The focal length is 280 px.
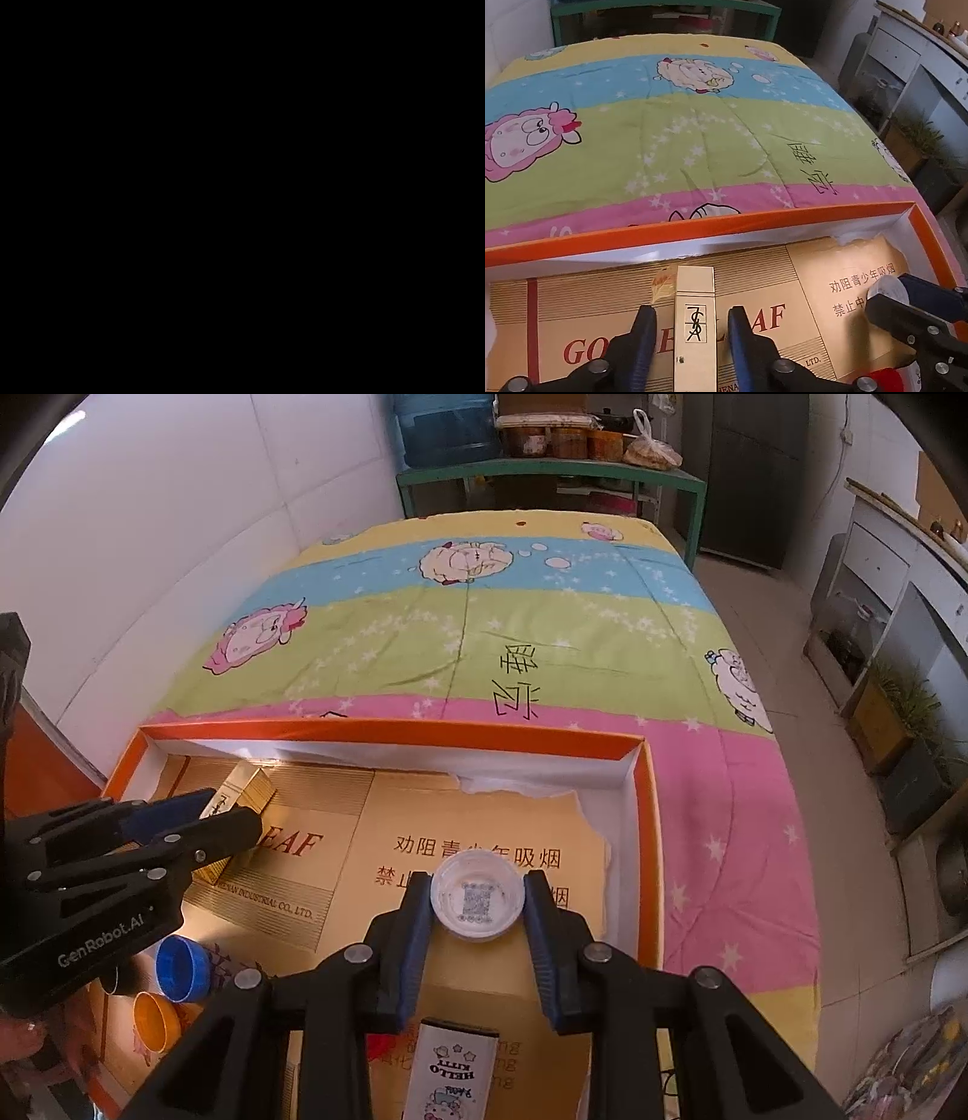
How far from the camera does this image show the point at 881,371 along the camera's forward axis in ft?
0.35

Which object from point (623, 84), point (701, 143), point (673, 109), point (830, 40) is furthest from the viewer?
point (830, 40)

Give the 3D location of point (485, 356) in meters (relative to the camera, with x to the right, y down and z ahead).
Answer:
(-0.119, 0.075, 0.079)

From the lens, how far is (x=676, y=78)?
29.0 cm

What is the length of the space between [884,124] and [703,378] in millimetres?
1441

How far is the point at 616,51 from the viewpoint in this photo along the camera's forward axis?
1.099 ft

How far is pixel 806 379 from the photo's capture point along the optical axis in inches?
2.56

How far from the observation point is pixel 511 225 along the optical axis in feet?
0.44

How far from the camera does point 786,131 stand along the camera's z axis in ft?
0.84

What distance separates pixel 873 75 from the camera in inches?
49.48

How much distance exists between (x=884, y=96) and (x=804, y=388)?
157.6cm

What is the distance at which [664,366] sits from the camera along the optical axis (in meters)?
0.10

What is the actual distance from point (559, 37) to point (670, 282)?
973 mm

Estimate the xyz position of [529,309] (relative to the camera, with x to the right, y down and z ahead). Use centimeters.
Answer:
(-9.9, 5.4, 10.4)

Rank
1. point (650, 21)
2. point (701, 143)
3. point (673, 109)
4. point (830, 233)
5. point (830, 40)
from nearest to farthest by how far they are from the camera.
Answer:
point (830, 233) < point (701, 143) < point (673, 109) < point (650, 21) < point (830, 40)

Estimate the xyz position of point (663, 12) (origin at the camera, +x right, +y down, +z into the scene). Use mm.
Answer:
(-341, -1169, 1408)

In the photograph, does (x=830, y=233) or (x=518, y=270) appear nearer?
(x=518, y=270)

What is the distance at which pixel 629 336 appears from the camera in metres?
0.09

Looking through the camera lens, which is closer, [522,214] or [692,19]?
[522,214]

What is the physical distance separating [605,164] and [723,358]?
148 millimetres

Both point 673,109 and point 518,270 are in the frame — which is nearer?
point 518,270

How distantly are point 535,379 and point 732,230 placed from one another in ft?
0.41

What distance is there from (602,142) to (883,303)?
0.22m
